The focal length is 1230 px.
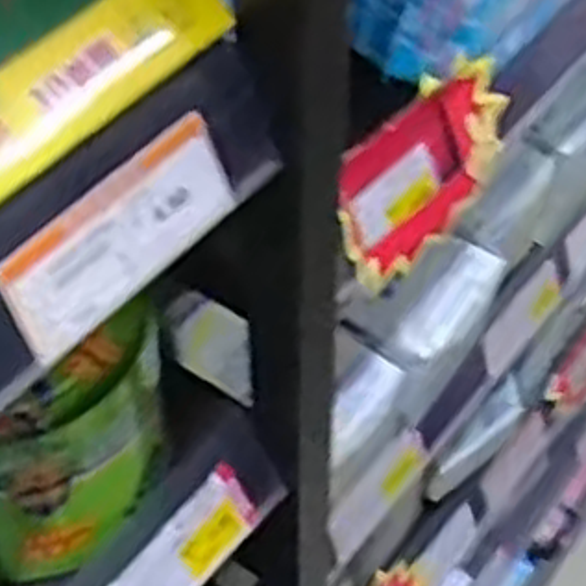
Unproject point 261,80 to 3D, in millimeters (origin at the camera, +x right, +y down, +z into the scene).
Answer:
(-11, -76, 441)

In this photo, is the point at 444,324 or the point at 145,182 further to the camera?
the point at 444,324

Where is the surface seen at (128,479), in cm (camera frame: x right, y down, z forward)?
(-7.5, 8.5, 55.8)

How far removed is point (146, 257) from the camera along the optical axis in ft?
1.379

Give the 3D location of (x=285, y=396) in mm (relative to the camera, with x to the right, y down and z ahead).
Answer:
(-3, 49, 580)

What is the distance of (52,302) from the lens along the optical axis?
0.393m

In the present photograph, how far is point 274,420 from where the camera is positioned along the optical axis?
0.600m

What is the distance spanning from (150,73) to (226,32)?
1.42 inches

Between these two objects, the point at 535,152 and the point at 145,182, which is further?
the point at 535,152

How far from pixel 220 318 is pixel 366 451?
0.171 metres

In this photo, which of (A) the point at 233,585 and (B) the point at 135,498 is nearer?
(B) the point at 135,498

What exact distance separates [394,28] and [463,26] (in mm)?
38

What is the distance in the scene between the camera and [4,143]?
14.84 inches

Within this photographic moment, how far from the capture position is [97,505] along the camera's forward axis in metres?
0.551

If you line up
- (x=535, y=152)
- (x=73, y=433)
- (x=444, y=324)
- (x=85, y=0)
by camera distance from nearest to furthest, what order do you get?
(x=85, y=0) → (x=73, y=433) → (x=444, y=324) → (x=535, y=152)

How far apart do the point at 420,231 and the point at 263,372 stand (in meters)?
0.117

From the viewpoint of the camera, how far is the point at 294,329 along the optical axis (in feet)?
1.785

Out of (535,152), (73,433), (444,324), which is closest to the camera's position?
(73,433)

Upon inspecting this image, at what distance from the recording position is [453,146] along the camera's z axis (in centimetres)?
63.0

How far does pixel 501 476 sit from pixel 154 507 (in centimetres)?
97.4

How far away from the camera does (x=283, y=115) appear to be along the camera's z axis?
0.452 meters

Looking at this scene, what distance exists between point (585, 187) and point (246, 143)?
60.8 centimetres

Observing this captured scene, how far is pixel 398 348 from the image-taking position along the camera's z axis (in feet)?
2.479
